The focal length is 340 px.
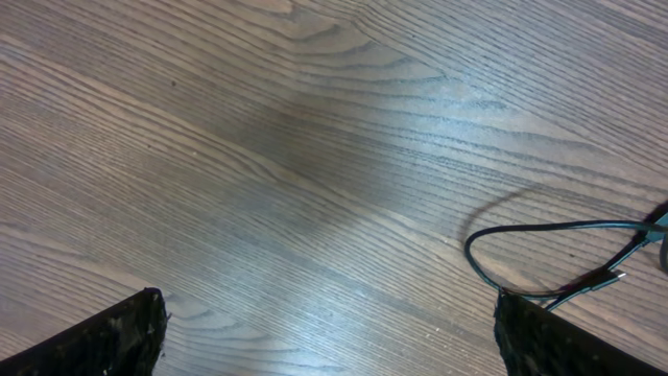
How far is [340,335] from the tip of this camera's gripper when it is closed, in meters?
0.25

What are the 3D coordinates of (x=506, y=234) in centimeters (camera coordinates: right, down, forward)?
(14.9, 4.0, 29.2)

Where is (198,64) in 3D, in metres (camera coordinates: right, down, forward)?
(-0.113, -0.103, 0.280)

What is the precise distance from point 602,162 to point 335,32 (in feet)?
0.79

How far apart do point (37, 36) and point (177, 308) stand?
0.27 meters

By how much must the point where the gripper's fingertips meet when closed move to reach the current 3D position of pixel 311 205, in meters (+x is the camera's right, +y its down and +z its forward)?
(-0.020, -0.019, 0.203)

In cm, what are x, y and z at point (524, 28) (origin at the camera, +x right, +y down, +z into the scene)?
(14.5, -12.2, 25.7)

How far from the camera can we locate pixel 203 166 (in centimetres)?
29.8

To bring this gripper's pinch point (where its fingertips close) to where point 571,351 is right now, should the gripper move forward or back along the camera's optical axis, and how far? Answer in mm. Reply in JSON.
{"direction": "back", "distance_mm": 29}

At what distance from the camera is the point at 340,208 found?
0.976 ft

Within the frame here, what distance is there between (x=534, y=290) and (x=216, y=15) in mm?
360

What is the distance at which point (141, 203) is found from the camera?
0.31 metres

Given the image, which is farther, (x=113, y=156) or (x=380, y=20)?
(x=113, y=156)

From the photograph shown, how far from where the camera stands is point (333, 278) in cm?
31.2

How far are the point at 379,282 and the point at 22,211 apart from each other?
1.131 ft

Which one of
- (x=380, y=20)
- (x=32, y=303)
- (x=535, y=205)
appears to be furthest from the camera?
(x=32, y=303)

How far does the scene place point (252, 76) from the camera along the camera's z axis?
27.9cm

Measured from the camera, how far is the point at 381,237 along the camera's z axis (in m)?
0.30

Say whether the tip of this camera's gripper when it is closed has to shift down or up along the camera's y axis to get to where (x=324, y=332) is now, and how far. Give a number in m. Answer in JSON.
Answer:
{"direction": "down", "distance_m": 0.105}

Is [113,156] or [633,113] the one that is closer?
[633,113]

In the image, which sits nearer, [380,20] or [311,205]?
[380,20]

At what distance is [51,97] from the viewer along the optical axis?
295 millimetres

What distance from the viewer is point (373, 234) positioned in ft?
0.99

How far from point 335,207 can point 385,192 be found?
0.04m

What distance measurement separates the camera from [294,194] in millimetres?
298

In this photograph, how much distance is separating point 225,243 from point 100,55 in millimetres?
192

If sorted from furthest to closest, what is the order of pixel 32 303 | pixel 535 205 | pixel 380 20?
pixel 32 303 → pixel 535 205 → pixel 380 20
